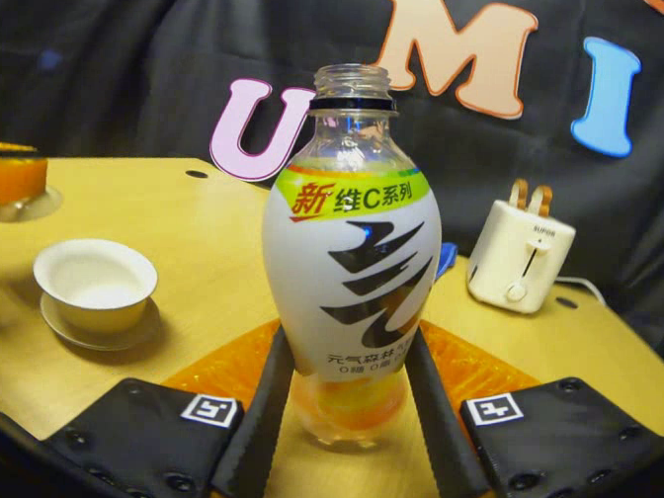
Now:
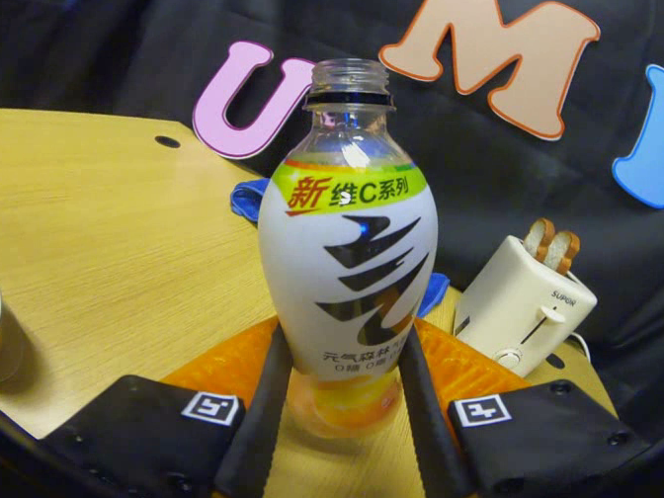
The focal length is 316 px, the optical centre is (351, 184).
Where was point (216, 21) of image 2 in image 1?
[213, 63]
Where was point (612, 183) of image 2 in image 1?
[574, 142]
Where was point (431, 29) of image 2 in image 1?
[400, 46]
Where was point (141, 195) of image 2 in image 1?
[194, 214]
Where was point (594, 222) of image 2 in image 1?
[567, 178]
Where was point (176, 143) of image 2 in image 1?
[204, 175]
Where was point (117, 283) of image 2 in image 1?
[205, 273]
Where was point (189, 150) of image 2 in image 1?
[216, 179]
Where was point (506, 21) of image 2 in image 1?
[458, 28]
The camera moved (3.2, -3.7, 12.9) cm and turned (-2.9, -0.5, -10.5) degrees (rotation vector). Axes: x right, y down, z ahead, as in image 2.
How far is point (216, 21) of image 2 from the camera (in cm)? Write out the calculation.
Same point in image 1: (213, 63)
Lens distortion: too large to triangulate
Depth: about 65.3 cm
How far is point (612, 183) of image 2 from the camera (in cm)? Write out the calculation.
Same point in image 1: (574, 142)
Lens distortion: too large to triangulate
Depth: about 45.4 cm
